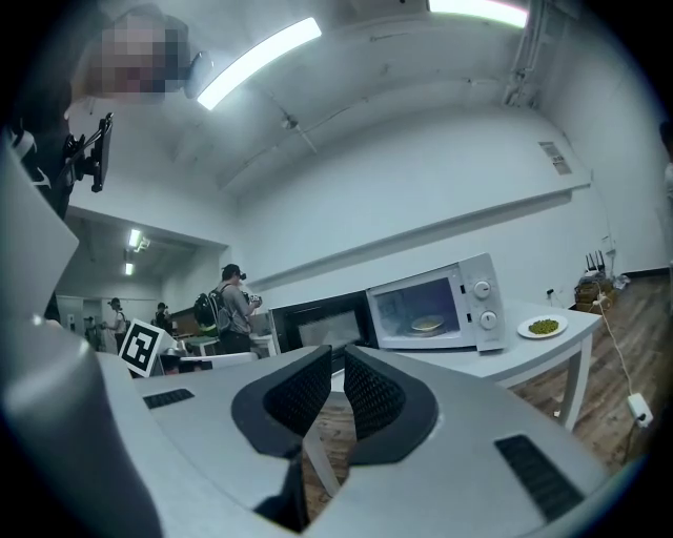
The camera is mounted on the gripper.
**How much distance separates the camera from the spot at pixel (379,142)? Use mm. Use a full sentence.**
In this image, the depth of the spot at pixel (379,142) is roughly 1690mm.

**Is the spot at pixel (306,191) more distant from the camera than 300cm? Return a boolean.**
false

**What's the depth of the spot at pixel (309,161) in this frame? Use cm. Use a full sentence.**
The spot at pixel (309,161) has a depth from the camera of 206.9cm.

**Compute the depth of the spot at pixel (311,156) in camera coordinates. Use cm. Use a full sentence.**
The camera sees the spot at pixel (311,156) at a depth of 206.6cm.

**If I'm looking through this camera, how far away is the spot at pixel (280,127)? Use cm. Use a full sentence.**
The camera sees the spot at pixel (280,127) at a depth of 163.4cm.

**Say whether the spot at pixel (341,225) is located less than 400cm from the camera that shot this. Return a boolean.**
true

